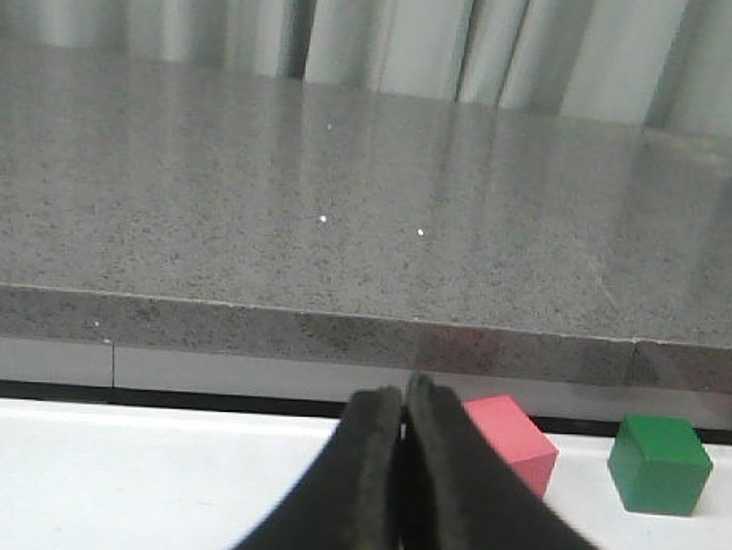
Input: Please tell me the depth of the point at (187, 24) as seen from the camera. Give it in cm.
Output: about 108.5 cm
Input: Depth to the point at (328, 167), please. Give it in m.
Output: about 0.799 m
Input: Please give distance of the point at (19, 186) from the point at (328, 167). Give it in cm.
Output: about 28.8 cm
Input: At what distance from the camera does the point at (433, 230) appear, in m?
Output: about 0.695 m
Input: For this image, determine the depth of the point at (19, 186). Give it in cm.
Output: about 64.9 cm
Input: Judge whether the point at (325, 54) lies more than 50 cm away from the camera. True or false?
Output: true
